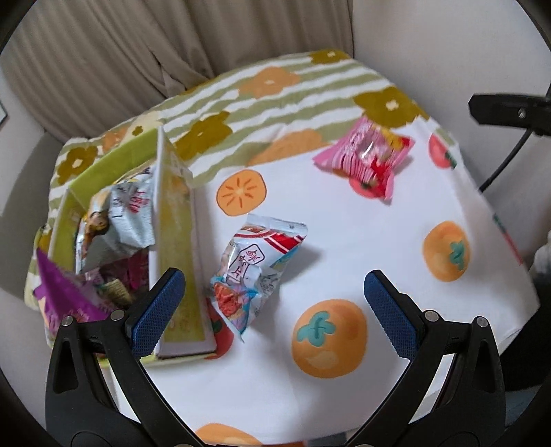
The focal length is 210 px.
Question: Depth reading at the spot at pixel (x=295, y=271)? A rough figure will do. Tell me briefly.
Answer: It's about 25 centimeters away.

Question: Is the cloth at (x=344, y=241) or is the spot at pixel (x=108, y=125) the farther one from the camera? Tell me briefly.
Answer: The spot at pixel (x=108, y=125) is deeper.

Question: What distance is the spot at pixel (x=129, y=289) from the camera at? A rough figure will do. Tell me briefly.
Answer: The camera is 20 centimeters from the spot at pixel (x=129, y=289).

Question: Which one is closer up, the pink packet at (x=368, y=155) or the green box at (x=175, y=241)? Tell me briefly.
Answer: Going with the green box.

Question: In this picture, how far from the camera is the spot at pixel (x=188, y=296)? A rough figure will do. Tell me briefly.
Answer: Its depth is about 20 centimeters.

